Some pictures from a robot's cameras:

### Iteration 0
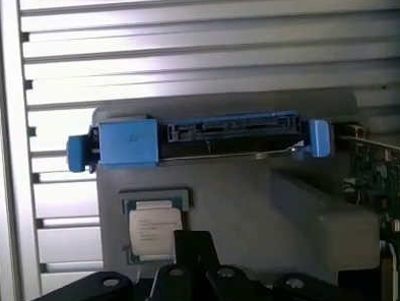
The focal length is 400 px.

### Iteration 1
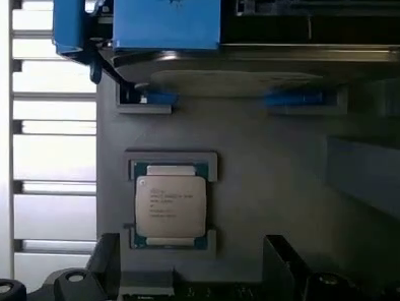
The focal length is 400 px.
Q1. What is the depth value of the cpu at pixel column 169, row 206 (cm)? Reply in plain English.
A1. The camera sees the cpu at pixel column 169, row 206 at a depth of 23.7 cm.

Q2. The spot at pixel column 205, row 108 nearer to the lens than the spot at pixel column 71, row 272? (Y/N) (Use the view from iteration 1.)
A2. N

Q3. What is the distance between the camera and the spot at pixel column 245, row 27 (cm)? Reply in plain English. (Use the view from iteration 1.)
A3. The spot at pixel column 245, row 27 is at a depth of 10.0 cm.

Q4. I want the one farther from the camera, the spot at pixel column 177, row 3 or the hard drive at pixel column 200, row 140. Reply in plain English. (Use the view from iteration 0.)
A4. Checking the spot at pixel column 177, row 3 against the hard drive at pixel column 200, row 140, the farther from the camera turns out to be the spot at pixel column 177, row 3.

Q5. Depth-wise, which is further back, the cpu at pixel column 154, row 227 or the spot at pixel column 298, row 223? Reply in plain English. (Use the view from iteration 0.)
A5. Between the cpu at pixel column 154, row 227 and the spot at pixel column 298, row 223, the object deeper in the scene is the cpu at pixel column 154, row 227.

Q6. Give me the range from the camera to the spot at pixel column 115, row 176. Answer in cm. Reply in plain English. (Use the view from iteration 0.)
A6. The camera's distance to the spot at pixel column 115, row 176 comes out to 32.4 cm.

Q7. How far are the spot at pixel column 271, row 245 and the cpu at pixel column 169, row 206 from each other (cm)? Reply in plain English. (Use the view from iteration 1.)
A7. The segment joining the spot at pixel column 271, row 245 and the cpu at pixel column 169, row 206 has a length of 10.6 cm.

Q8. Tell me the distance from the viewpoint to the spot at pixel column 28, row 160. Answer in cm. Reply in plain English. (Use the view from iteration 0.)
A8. By my estimate, the spot at pixel column 28, row 160 is 32.5 cm from the camera.

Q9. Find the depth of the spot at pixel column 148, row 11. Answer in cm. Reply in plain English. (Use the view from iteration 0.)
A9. The camera is separated from the spot at pixel column 148, row 11 by 31.9 cm.

